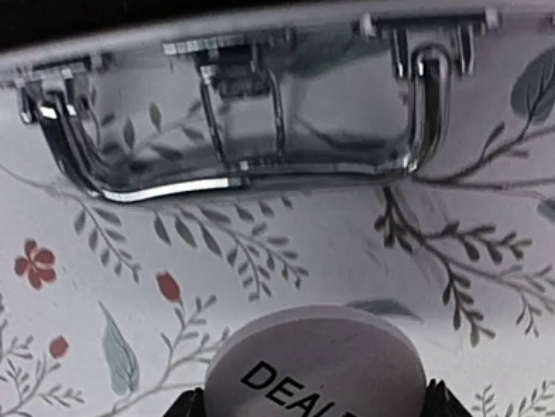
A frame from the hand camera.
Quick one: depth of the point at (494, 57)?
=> About 0.124 meters
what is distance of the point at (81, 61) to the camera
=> About 0.105 meters
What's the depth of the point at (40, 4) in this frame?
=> About 0.103 meters
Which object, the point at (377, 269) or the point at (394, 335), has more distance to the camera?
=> The point at (377, 269)
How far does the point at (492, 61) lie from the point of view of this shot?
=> About 0.124 meters
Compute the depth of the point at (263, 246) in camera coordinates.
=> About 0.138 meters
